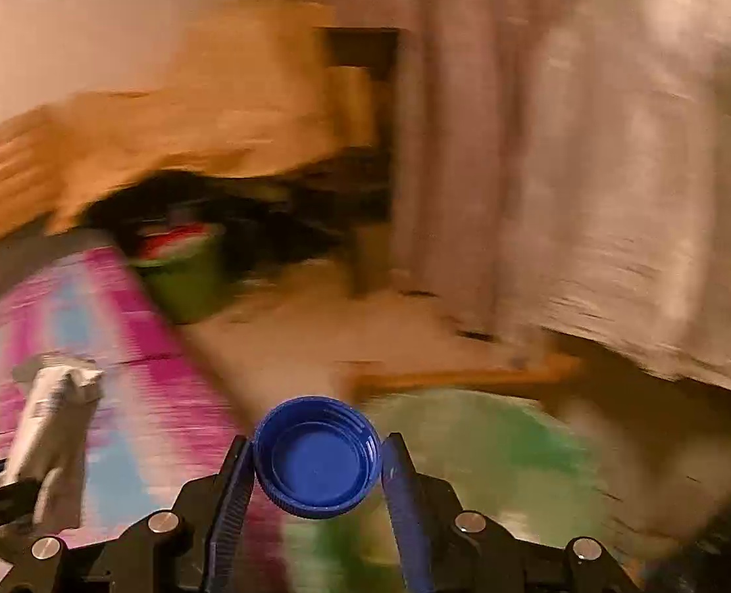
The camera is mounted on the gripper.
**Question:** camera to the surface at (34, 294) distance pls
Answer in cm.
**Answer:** Approx. 77.7 centimetres

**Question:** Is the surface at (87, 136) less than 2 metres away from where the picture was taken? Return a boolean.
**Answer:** True

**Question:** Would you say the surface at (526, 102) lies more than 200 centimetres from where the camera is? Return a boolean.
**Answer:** False

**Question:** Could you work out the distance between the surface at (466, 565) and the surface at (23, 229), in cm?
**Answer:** Approx. 205.5 centimetres

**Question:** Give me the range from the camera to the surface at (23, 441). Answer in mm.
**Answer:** Approx. 142 millimetres

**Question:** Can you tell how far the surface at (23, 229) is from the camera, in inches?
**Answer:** Approx. 52.8 inches

